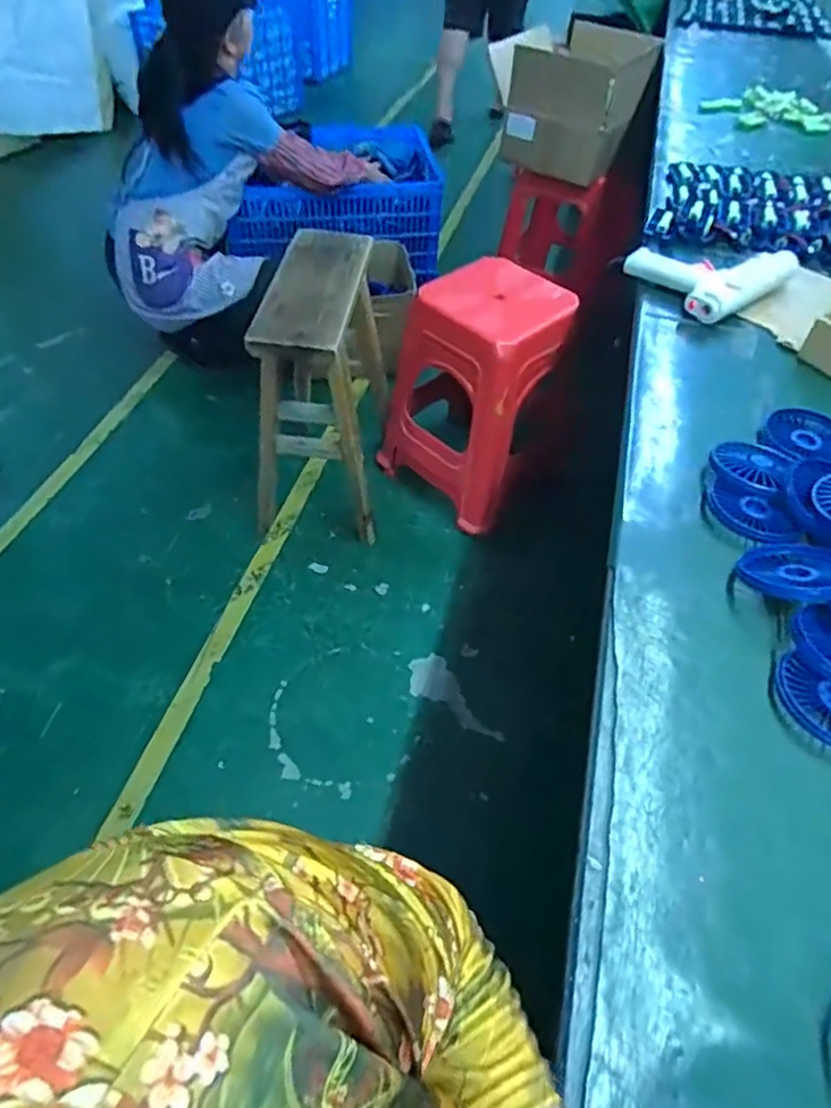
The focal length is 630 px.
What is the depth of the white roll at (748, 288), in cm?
80.4
